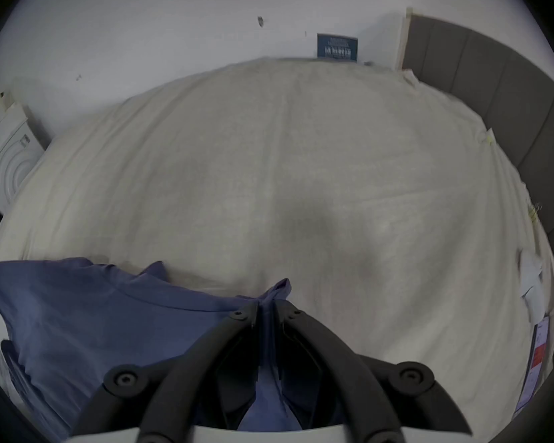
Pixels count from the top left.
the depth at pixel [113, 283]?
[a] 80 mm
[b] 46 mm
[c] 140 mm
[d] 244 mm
[c]
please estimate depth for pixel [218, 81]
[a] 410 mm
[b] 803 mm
[a]
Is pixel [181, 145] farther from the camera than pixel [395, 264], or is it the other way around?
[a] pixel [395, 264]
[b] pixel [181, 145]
[b]
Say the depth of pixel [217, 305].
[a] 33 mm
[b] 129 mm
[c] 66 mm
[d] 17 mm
[b]
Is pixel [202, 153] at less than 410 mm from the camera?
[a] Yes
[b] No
[a]
